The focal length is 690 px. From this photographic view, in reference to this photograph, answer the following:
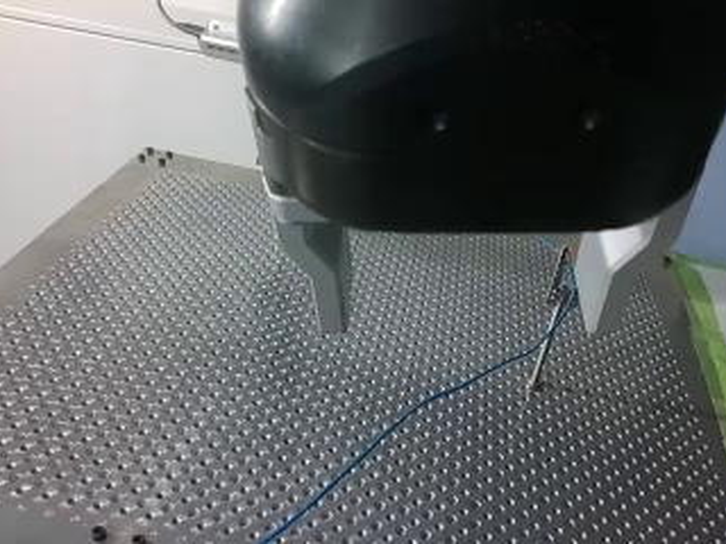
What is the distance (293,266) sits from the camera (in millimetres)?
862

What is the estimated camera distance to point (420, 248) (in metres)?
0.943

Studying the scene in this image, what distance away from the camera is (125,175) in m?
1.012

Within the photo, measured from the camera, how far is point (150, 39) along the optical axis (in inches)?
58.97

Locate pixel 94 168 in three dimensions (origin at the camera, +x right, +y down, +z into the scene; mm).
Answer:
(-625, -240, 1676)

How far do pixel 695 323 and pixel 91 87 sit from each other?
1.321 meters

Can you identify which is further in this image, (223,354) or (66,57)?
(66,57)

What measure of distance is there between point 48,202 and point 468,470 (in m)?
1.465

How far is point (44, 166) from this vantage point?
5.563 ft

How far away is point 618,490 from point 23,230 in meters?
1.638

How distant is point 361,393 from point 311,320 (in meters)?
0.126

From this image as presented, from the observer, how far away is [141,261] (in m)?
0.829

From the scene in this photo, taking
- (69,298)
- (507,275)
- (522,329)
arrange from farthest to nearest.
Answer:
(507,275) → (522,329) → (69,298)

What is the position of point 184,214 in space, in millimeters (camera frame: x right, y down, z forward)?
(-235, -76, 939)

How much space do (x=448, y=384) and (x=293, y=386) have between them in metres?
0.158

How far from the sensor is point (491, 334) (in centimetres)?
78.8

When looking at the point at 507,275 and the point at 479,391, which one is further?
the point at 507,275

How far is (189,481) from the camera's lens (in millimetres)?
563

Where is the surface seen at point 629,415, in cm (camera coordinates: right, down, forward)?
(27.5, 14.9, 69.2)

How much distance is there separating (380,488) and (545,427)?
0.622ft

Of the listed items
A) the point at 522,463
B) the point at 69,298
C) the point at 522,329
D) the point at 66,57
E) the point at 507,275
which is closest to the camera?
the point at 522,463

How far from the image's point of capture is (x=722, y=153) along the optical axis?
4.176 feet
